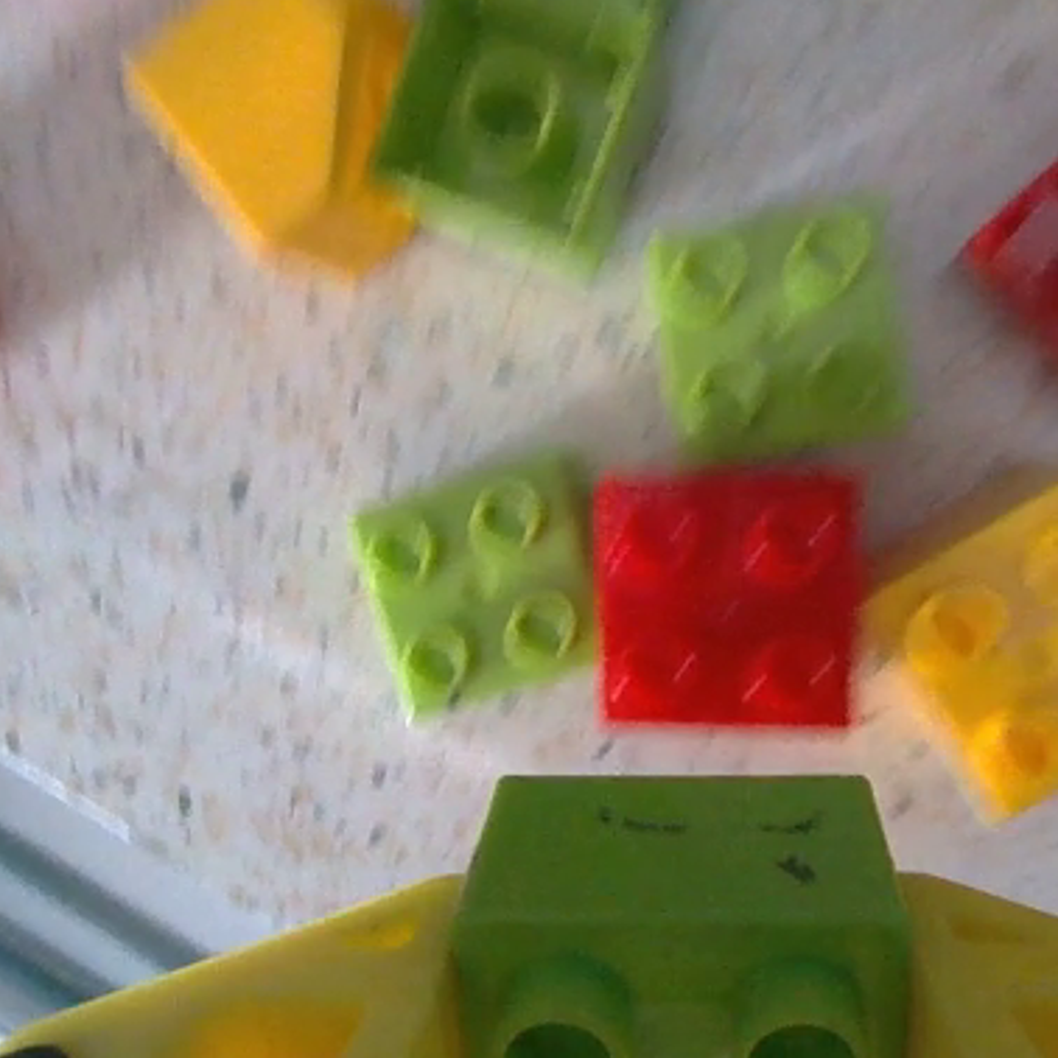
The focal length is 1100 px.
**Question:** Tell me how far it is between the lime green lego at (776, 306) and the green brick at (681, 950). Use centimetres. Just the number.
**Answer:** 9.3

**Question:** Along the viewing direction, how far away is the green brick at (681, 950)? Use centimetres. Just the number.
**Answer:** 7.5

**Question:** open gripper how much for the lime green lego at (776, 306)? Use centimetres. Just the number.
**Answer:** 3.2

